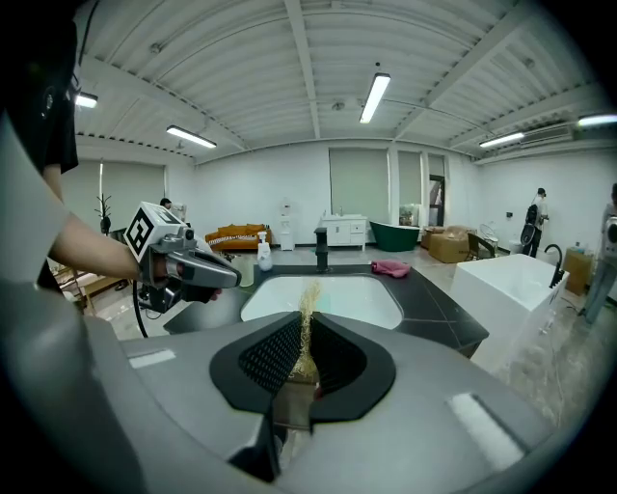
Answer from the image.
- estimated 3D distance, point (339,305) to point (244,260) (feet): 1.2
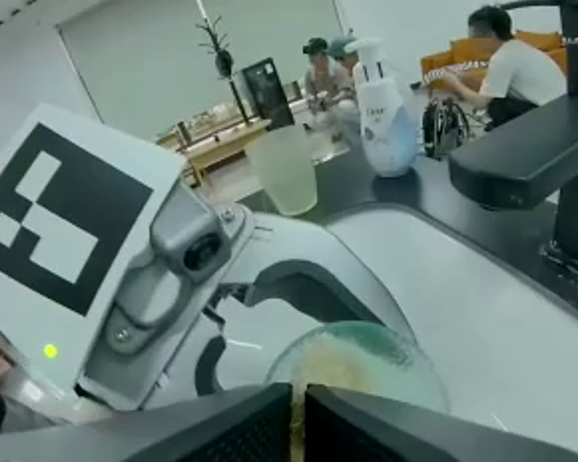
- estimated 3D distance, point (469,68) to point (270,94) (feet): 7.5
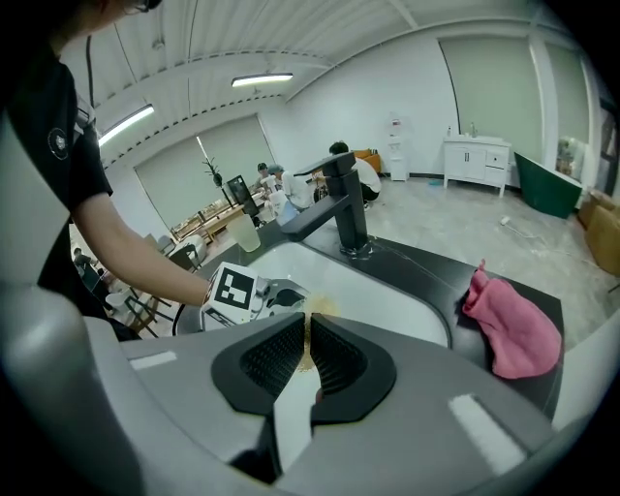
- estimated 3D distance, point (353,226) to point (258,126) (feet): 15.8
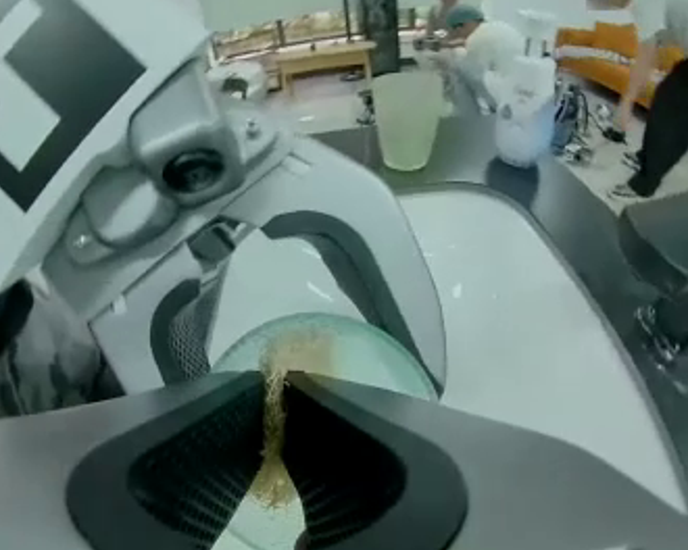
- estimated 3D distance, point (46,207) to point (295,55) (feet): 10.8
